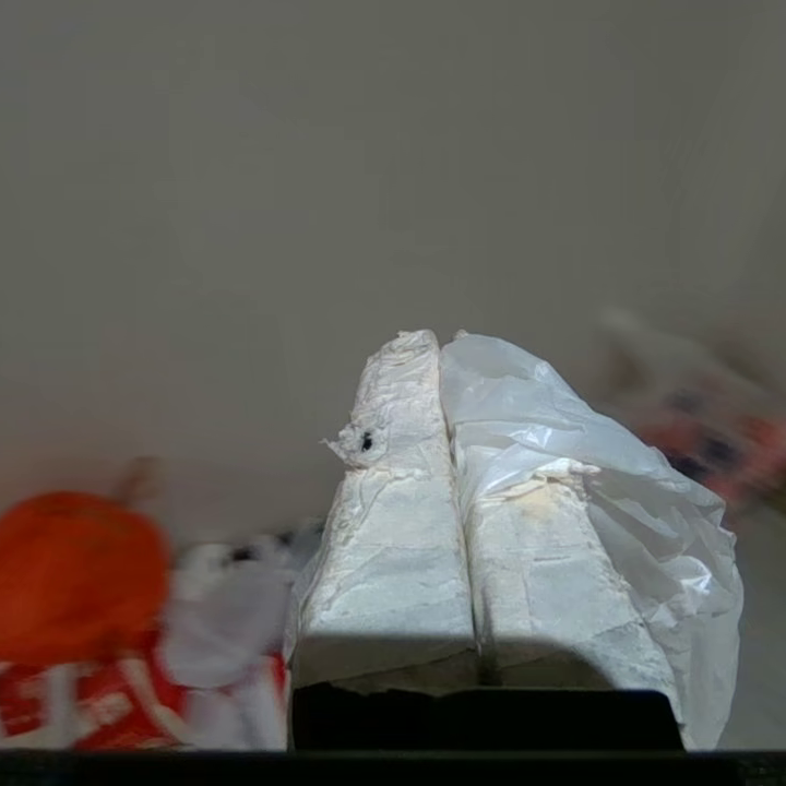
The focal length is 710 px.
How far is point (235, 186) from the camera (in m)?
0.756
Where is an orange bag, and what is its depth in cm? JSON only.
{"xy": [46, 591], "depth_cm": 77.0}
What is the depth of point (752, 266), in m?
0.966
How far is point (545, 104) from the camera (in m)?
0.848
